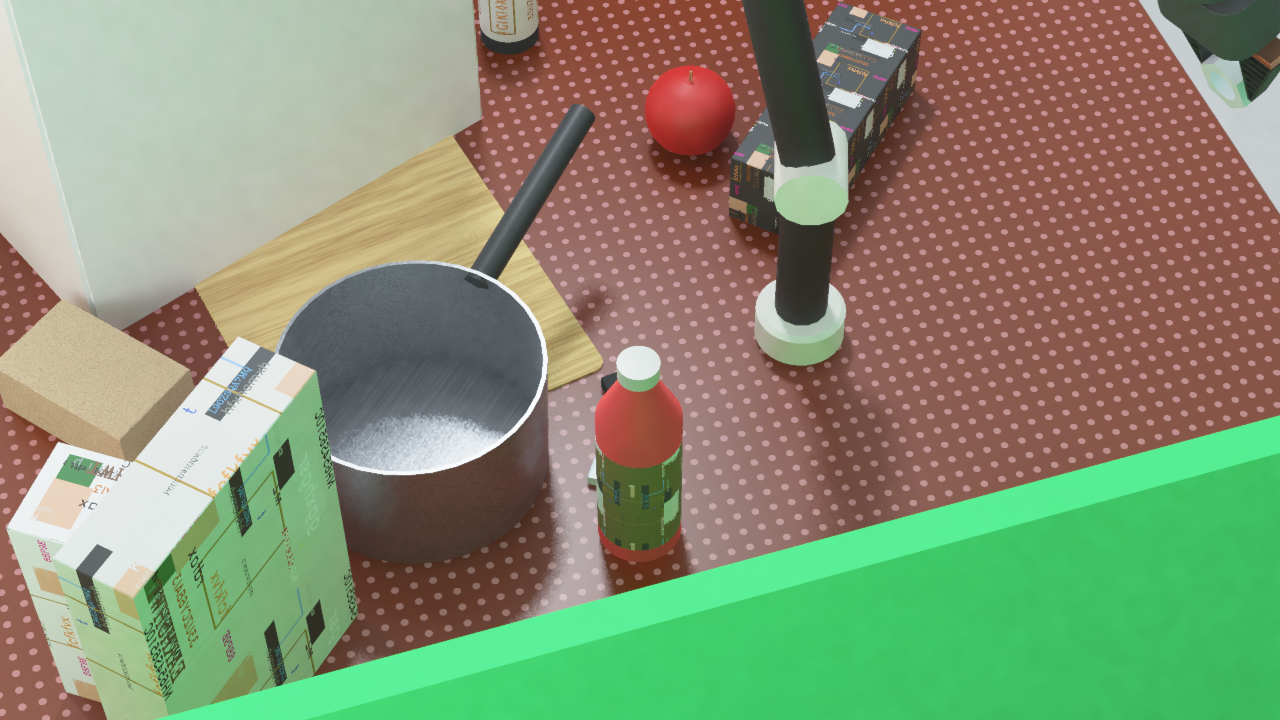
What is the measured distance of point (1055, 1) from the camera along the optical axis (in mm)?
2151

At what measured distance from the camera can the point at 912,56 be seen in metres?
2.032

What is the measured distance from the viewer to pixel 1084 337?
6.254 feet

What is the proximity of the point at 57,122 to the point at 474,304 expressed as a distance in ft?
1.099

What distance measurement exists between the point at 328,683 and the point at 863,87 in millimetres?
1050

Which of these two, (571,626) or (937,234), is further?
(937,234)

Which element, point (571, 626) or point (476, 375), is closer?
point (571, 626)

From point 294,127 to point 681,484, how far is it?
0.441 meters

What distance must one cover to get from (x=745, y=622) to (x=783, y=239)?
0.743 m

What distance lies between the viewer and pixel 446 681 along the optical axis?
1055 mm

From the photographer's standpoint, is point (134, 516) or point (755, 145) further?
point (755, 145)

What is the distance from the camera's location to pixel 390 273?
1.807m

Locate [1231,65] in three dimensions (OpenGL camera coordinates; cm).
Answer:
(40.7, 20.3, -165.2)

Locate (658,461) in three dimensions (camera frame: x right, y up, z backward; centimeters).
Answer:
(1.3, -7.1, -168.1)

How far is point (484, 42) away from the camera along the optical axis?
6.939ft

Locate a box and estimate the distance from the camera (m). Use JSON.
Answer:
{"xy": [91, 383], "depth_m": 1.813}

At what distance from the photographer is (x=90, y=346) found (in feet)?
6.022

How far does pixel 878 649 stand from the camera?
1.155m
